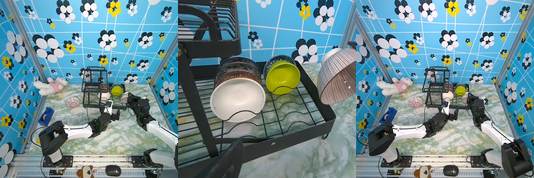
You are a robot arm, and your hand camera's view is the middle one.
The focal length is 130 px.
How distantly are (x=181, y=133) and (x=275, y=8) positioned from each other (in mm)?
449

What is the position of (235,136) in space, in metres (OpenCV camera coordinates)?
(-0.067, 0.105, 0.346)

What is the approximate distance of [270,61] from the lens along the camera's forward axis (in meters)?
0.405

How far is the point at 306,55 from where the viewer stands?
0.622 meters

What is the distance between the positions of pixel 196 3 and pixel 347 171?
0.503 metres

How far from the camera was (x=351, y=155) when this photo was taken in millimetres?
287

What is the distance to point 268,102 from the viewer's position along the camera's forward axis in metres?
0.421

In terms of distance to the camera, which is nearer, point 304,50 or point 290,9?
point 290,9

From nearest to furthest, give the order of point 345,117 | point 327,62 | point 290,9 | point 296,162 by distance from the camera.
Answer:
point 327,62 < point 296,162 < point 345,117 < point 290,9

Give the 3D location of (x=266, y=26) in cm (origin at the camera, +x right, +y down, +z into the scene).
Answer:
(0.0, -23.2, 50.0)

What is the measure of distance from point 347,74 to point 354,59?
6.3 cm

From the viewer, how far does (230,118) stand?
36.5 cm

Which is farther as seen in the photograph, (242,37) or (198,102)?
(242,37)

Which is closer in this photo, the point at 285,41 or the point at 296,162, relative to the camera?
the point at 296,162

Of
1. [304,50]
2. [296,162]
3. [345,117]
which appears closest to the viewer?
[296,162]

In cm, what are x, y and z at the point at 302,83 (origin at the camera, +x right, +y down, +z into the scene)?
(13.1, -1.8, 44.8)

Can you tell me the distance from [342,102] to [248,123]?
1.046 ft

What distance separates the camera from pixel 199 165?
24.8 cm

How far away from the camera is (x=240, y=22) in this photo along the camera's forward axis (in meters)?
0.477

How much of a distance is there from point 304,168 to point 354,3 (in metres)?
0.667

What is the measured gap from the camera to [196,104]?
0.180m

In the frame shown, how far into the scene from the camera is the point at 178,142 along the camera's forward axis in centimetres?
35.2

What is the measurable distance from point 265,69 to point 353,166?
0.337 metres
